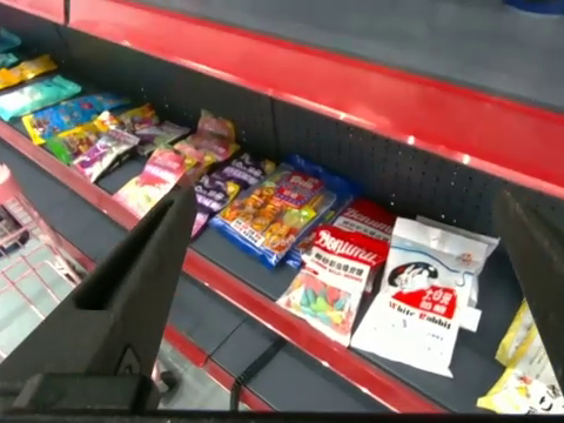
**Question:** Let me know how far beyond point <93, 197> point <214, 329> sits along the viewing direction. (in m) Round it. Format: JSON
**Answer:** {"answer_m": 0.19}

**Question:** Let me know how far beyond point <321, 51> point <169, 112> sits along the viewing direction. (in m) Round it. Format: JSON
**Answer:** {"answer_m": 0.79}

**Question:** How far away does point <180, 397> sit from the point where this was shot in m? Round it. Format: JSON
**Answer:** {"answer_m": 1.01}

